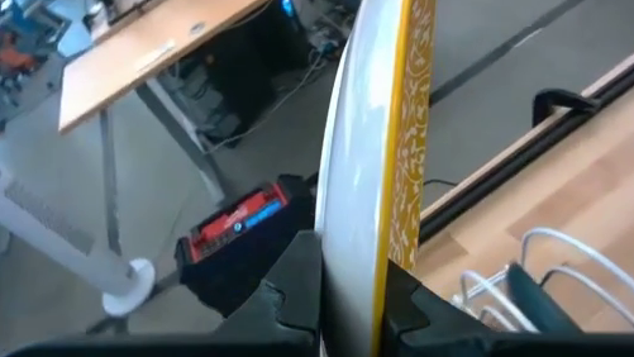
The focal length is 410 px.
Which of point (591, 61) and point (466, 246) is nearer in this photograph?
point (466, 246)

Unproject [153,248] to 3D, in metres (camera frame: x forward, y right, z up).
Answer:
(2.047, -0.837, -0.360)

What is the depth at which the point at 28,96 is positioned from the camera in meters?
4.50

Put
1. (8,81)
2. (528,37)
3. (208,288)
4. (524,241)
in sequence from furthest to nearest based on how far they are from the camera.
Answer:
(8,81)
(528,37)
(208,288)
(524,241)

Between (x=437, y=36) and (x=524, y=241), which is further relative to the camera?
(x=437, y=36)

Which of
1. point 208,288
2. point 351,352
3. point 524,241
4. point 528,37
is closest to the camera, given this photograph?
point 351,352

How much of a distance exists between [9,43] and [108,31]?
10.687 feet

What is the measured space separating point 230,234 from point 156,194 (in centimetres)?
120.3

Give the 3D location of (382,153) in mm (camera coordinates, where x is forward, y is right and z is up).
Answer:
(75, 12, 4)

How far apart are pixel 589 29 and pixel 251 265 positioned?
182.3 centimetres

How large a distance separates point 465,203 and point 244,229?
2.952 ft

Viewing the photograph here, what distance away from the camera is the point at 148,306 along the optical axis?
1800 mm

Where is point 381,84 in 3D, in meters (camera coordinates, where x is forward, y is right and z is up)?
(0.077, 0.012, 0.018)

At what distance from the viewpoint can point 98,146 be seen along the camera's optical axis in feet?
10.00

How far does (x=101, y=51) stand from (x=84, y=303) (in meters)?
1.25

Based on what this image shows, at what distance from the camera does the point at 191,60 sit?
80.86 inches

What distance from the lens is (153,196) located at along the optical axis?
2.34 meters

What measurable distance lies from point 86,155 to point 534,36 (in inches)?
119.24

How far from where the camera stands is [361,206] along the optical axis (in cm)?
7.7

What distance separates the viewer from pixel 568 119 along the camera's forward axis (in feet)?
1.92

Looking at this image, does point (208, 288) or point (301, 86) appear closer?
point (208, 288)

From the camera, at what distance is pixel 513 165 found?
57.1 centimetres

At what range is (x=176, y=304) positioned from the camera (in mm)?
1748
